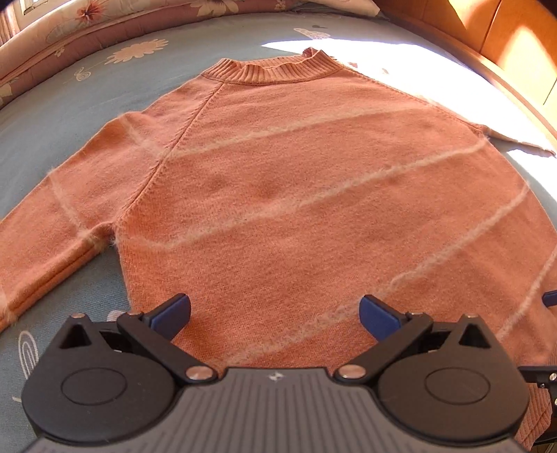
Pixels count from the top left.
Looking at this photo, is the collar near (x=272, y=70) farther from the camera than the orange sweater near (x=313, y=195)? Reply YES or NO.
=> YES.
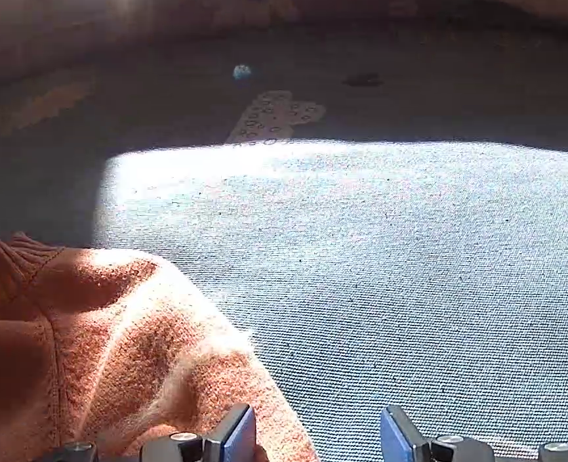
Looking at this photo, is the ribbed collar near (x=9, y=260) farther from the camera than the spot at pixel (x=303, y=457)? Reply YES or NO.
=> YES.
